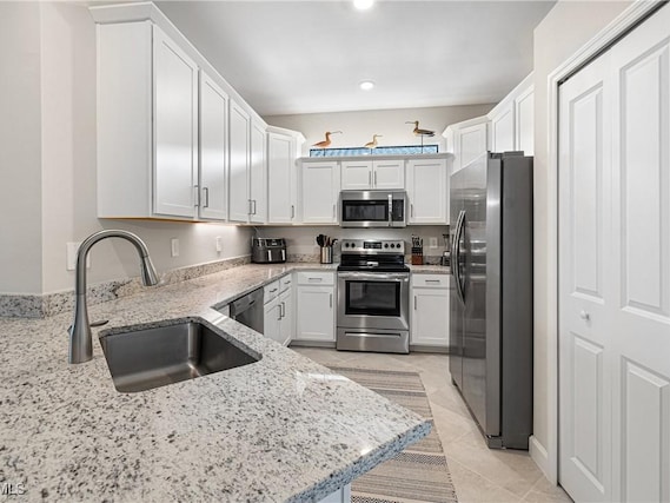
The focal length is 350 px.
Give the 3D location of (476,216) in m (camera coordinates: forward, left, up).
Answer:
(2.25, -0.90, 0.23)

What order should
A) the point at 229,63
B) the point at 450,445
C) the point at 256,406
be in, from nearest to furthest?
1. the point at 256,406
2. the point at 450,445
3. the point at 229,63

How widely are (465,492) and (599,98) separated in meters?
1.87

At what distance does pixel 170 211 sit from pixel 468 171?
6.40ft

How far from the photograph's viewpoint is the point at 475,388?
7.59 ft

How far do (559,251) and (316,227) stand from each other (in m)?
3.00

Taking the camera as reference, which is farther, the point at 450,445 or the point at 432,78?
the point at 432,78

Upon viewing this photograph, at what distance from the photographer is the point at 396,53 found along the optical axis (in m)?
2.89

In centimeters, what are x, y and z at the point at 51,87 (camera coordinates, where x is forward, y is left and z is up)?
(155, 132, 76)

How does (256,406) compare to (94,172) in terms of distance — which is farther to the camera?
(94,172)

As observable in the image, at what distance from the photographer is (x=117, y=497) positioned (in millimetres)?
456

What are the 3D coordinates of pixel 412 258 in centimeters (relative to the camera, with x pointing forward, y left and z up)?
(412, -91, -8)

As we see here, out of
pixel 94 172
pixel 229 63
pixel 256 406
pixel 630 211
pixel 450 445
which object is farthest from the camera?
pixel 229 63

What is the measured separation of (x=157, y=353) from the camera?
1.41m

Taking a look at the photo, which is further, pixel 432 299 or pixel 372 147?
pixel 372 147

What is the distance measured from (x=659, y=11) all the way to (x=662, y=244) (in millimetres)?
760

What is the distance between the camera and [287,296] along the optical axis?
3521 mm

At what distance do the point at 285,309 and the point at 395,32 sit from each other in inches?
99.5

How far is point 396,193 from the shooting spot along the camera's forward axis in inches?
154

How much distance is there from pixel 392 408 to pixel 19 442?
69cm

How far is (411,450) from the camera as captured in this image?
2.03m

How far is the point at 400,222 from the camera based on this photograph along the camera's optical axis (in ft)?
12.8

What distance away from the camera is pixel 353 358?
11.5ft
